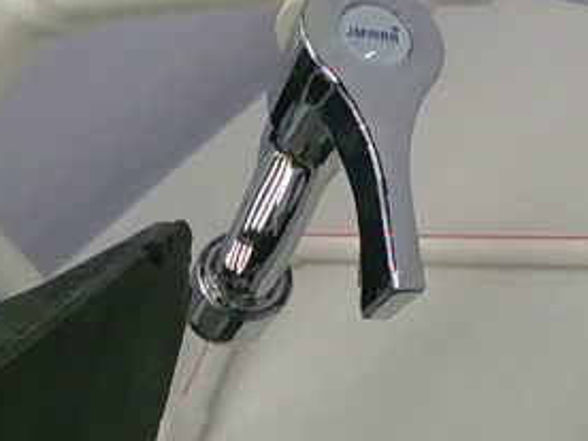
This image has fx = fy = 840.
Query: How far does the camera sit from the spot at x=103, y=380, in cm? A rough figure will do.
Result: 12
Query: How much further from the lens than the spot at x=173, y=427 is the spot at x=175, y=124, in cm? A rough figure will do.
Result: 34
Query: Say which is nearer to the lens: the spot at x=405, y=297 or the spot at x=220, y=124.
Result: spot at x=405, y=297
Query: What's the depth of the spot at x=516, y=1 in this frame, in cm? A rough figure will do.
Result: 86
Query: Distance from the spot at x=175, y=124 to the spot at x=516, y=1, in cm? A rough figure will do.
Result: 39
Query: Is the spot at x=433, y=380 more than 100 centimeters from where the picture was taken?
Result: no
